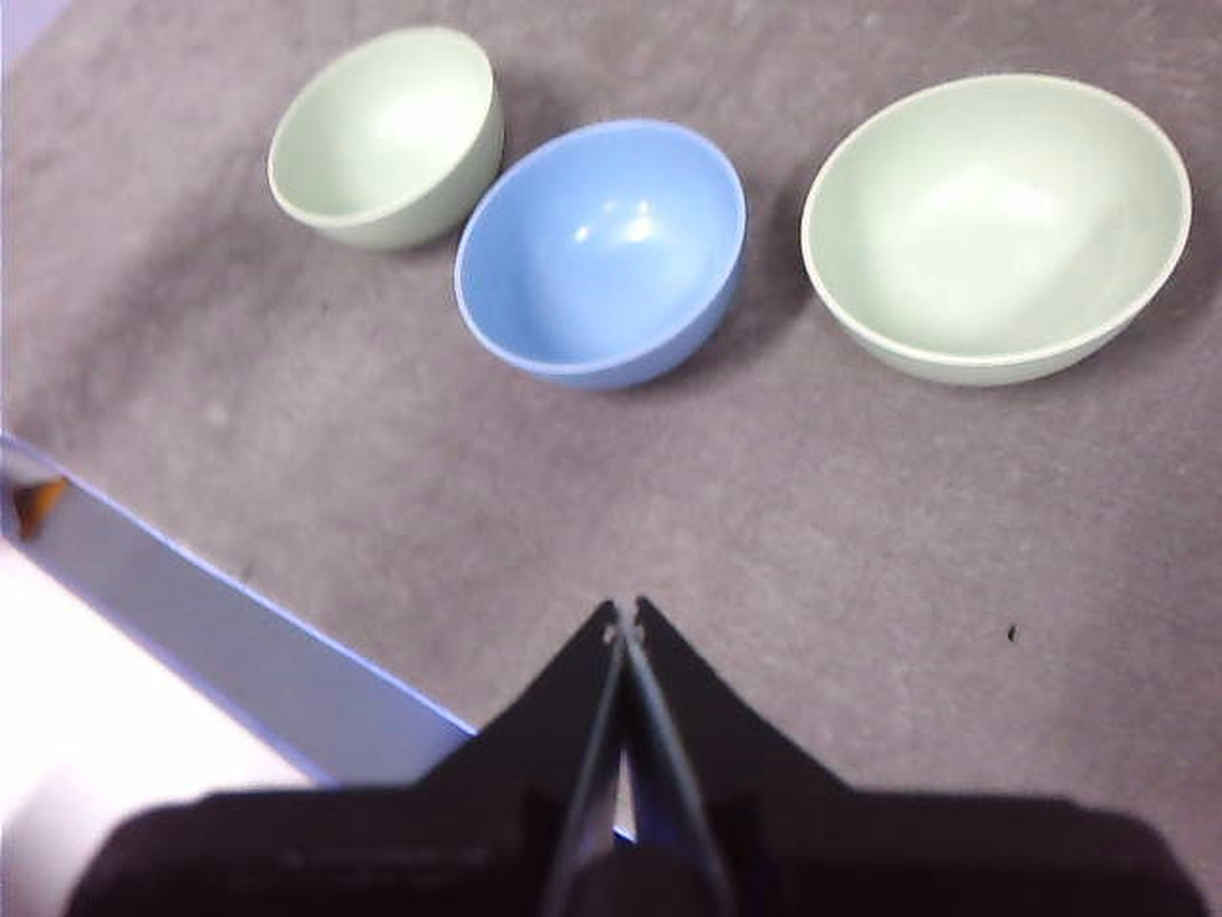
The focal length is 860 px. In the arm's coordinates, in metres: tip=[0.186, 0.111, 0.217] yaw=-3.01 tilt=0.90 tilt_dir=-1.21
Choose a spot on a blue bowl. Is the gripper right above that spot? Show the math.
Blue bowl: pixel (602, 253)
Spot straight below the gripper: (777, 800)
Offset right in the image ≈ -0.068 m
Offset up in the image ≈ 0.262 m
Image right, in the arm's axes = (cos(yaw), sin(yaw)) = (cos(-3.01), sin(-3.01)) = (-0.991, -0.131)
Image up, in the arm's axes = (-sin(yaw), cos(yaw)) = (0.131, -0.991)
Move = offset right × image right + offset up × image up = -0.068 × (-0.991, -0.131) + 0.262 × (0.131, -0.991) = (0.102, -0.251) m
Goal = tip + move = (0.186, 0.111) + (0.102, -0.251) = (0.288, -0.140) m
Length of the move = √(0.102² + (-0.251)²) = 0.271 m
Lined up (within 0.02 m)? 0.271 ≥ 0.02, so no
